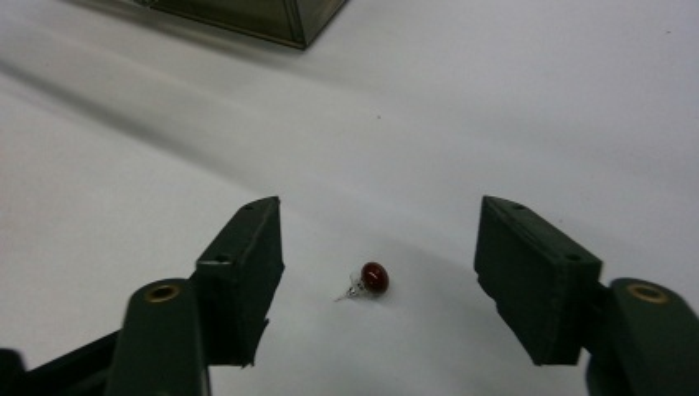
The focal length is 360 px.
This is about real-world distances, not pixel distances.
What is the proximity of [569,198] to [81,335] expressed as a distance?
19.3 centimetres

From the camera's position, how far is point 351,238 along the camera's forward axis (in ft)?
0.461

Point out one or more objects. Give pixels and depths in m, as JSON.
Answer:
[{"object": "tiny red stud earring", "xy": [373, 279], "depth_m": 0.123}]

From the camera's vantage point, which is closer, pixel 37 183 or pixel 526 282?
pixel 526 282

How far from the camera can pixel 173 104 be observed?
0.190m

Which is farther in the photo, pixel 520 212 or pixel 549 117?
pixel 549 117

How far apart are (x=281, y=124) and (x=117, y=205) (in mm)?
82

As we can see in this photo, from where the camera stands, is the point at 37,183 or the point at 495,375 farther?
the point at 37,183

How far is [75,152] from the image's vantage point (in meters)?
0.180

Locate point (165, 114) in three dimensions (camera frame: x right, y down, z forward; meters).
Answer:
(-0.096, -0.043, 0.187)

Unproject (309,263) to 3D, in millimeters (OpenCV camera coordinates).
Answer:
(-15, 25, 137)

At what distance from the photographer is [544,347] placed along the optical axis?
0.071 meters

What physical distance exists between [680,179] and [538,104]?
0.200 feet

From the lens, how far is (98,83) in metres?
0.206

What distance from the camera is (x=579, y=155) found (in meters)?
0.149

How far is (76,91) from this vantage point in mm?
204

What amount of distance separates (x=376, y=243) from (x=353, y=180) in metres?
0.031

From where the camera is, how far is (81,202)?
6.44 inches
